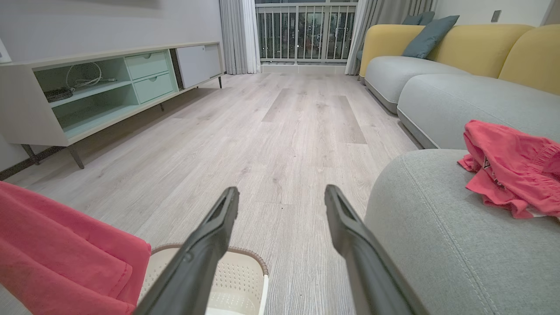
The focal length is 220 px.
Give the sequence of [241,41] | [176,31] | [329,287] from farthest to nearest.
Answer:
[241,41]
[176,31]
[329,287]

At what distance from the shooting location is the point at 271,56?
4111 mm

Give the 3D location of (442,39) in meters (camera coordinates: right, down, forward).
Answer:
(1.630, -1.196, 2.131)

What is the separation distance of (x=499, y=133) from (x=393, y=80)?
1647 mm

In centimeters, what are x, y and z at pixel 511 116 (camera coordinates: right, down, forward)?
(78.5, -14.4, 71.0)

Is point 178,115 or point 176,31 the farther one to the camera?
point 176,31

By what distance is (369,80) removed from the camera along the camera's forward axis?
2.477 m

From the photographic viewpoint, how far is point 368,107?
6.638 ft

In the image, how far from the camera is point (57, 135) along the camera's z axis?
0.991 metres

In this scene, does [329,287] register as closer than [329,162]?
Yes

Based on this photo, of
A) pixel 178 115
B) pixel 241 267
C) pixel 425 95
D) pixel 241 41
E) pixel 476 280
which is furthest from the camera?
pixel 241 41

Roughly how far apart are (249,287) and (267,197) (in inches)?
16.50

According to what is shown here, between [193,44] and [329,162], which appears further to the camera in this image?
[193,44]

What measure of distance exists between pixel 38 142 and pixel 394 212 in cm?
156.7

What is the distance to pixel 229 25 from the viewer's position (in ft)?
11.452

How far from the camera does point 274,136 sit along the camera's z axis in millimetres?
1467

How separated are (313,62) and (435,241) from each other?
4.282m

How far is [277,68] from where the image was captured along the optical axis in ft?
13.018

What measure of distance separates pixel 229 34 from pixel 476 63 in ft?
10.827

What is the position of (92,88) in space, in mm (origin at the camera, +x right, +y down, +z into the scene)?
(-1067, -402, 1217)

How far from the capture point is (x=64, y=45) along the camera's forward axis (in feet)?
4.274

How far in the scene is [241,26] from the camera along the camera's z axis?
137.89 inches

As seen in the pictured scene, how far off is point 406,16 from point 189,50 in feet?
10.745
